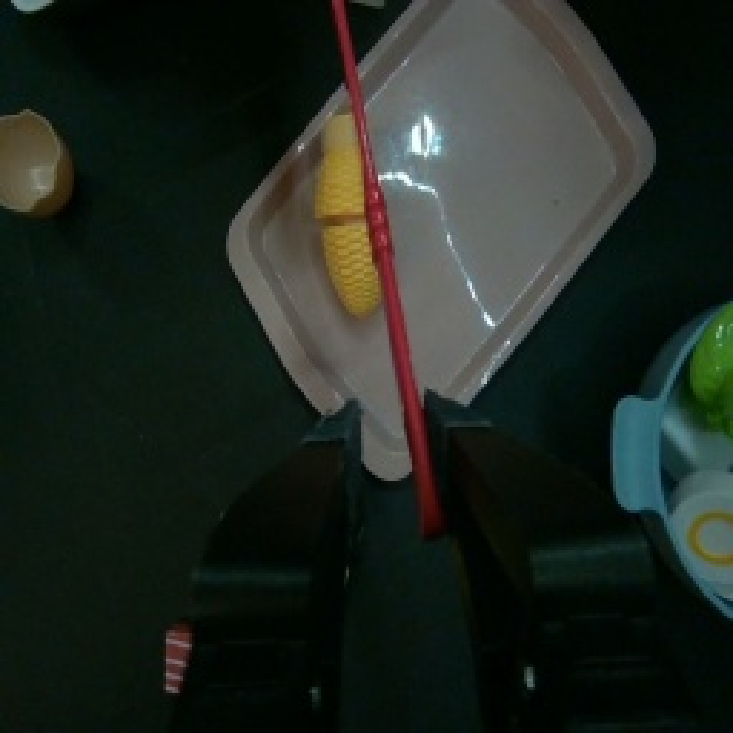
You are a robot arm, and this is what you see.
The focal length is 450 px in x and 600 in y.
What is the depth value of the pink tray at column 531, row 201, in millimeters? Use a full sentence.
The pink tray at column 531, row 201 has a depth from the camera of 280 mm.
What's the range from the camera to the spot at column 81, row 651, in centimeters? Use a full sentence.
Looking through the camera, the spot at column 81, row 651 is about 27.3 cm away.
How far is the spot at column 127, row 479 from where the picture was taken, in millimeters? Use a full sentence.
The spot at column 127, row 479 lies at roughly 280 mm from the camera.
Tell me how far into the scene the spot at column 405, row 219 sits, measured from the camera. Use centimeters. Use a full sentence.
The camera is separated from the spot at column 405, row 219 by 28.4 cm.
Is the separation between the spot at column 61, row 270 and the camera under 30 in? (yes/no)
yes
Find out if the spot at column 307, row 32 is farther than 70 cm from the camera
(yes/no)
no
